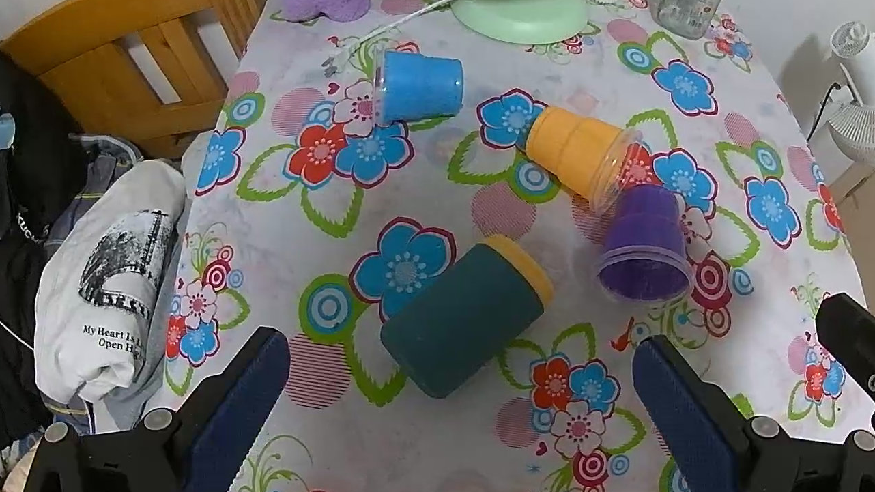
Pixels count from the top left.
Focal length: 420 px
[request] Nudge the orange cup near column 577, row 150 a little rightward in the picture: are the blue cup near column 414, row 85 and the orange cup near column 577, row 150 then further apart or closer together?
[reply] further apart
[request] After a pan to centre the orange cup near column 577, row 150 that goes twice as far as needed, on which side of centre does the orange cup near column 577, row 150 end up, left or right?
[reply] left
